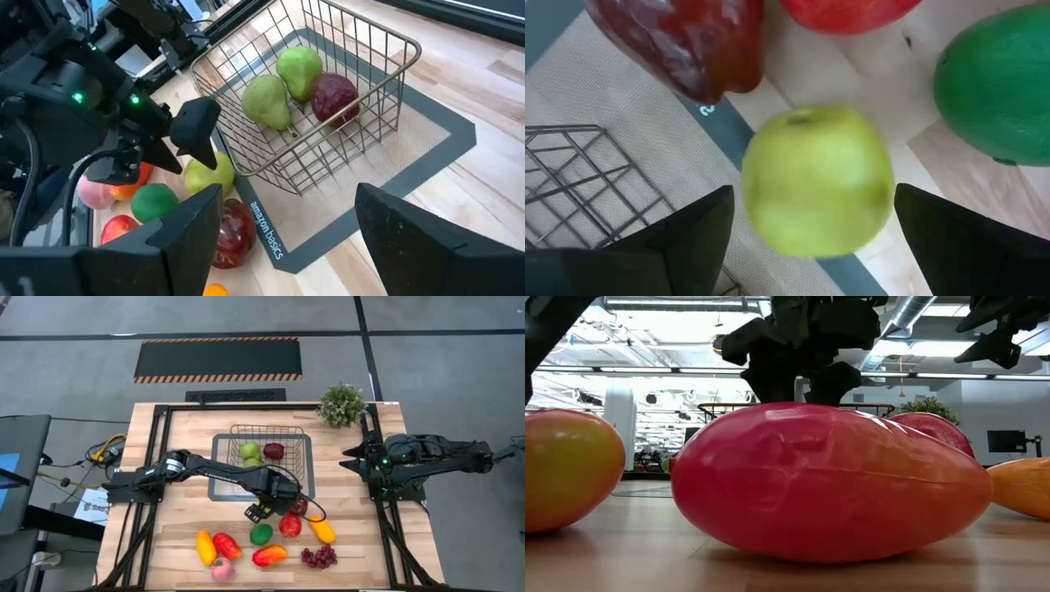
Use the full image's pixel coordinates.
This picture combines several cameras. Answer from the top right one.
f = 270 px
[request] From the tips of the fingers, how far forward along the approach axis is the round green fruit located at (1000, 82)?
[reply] 1.3 centimeters.
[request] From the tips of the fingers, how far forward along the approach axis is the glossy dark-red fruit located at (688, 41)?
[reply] 1.7 centimeters.
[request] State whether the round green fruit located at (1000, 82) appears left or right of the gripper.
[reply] Right.
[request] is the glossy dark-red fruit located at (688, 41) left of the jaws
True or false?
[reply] True.
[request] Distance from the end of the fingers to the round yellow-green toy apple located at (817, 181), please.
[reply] 0.7 centimeters.
